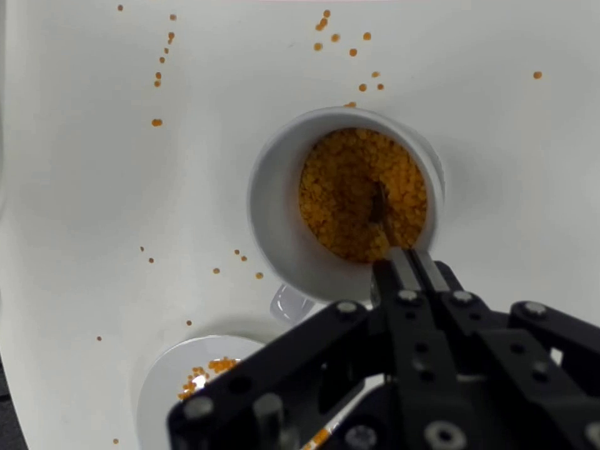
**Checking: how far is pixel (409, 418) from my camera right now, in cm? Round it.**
The camera is 8 cm from pixel (409, 418).

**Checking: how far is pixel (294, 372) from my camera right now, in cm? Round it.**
The camera is 10 cm from pixel (294, 372).

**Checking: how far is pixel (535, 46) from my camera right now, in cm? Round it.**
The camera is 24 cm from pixel (535, 46).

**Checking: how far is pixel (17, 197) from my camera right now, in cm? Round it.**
The camera is 38 cm from pixel (17, 197).

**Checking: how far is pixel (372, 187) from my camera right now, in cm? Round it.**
The camera is 22 cm from pixel (372, 187).

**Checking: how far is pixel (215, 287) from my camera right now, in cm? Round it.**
The camera is 33 cm from pixel (215, 287).

